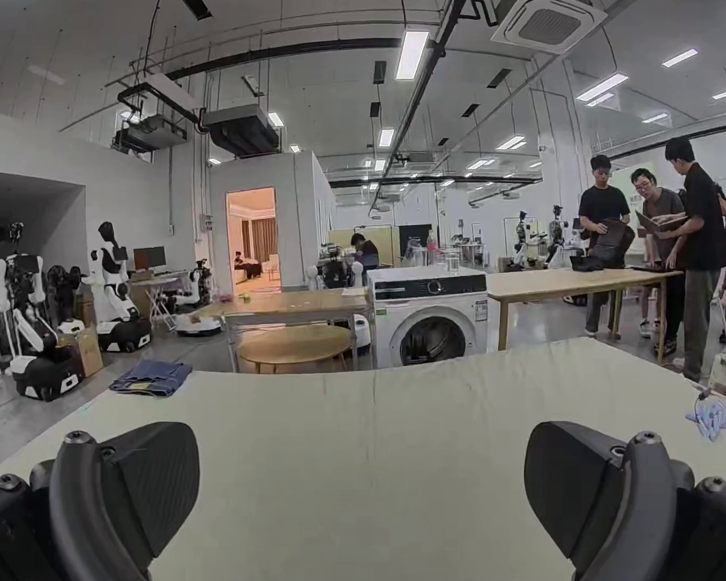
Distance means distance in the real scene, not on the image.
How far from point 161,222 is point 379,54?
5.72 m

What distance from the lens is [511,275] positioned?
6.535 ft

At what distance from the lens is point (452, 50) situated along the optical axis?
499.5cm

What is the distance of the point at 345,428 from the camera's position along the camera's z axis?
728mm

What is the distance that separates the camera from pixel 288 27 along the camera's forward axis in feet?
10.16

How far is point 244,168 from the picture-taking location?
592.4 cm

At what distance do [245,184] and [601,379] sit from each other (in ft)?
21.91

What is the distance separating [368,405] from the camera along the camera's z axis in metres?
0.84

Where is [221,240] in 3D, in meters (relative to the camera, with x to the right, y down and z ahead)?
(-3.076, -1.060, 6.123)

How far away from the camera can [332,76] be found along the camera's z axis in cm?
596.3

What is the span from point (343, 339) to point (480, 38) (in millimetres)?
6396

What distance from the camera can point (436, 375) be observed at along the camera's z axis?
1.00 metres

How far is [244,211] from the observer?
6.33 metres

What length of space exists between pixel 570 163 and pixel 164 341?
7995 mm

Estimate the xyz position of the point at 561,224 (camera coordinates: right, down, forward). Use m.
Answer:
(3.471, -1.108, 4.524)

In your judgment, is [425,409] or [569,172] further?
[569,172]

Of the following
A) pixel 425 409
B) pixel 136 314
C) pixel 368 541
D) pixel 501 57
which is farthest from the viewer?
pixel 501 57

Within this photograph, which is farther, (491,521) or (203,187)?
(203,187)

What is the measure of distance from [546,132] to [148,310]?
8.39m

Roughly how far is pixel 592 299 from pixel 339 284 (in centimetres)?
248.5

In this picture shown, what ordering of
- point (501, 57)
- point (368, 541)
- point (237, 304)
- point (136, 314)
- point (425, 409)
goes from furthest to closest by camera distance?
point (501, 57) > point (136, 314) > point (237, 304) > point (425, 409) > point (368, 541)

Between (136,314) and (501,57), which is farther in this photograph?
(501,57)

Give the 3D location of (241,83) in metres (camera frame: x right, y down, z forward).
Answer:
(-2.832, -4.793, 5.664)
